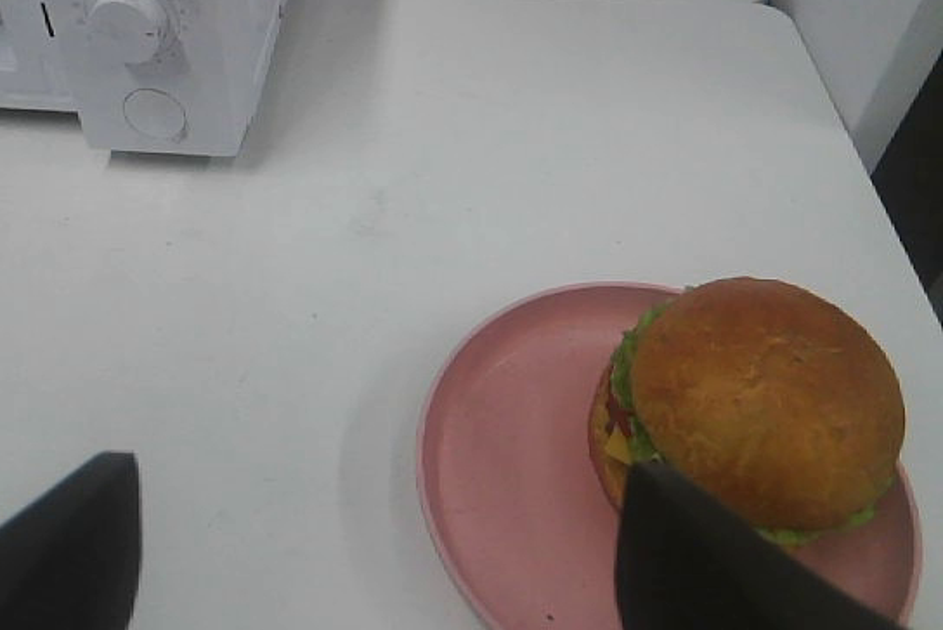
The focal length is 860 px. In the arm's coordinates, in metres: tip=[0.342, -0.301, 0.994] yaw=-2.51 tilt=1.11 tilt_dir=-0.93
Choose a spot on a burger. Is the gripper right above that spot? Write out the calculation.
Burger: at (753, 410)
Where the gripper would land: below the picture
Offset right in the picture ≈ 0.135 m
Offset up in the picture ≈ 0.123 m
Picture right, in the arm's axes = (cos(yaw), sin(yaw)) = (cos(-2.51), sin(-2.51)) = (-0.807, -0.590)
Picture up, in the arm's axes = (-sin(yaw), cos(yaw)) = (0.590, -0.807)
Move = offset right * picture right + offset up * picture up = 0.135 * (-0.807, -0.590) + 0.123 * (0.590, -0.807) = (-0.036, -0.179) m
Target = tip + move = (0.342, -0.301) + (-0.036, -0.179) = (0.306, -0.480) m
Length of the move = sqrt((-0.036)^2 + (-0.179)^2) = 0.183 m
Lined up (within 0.02 m)? 0.183 >= 0.02, so no
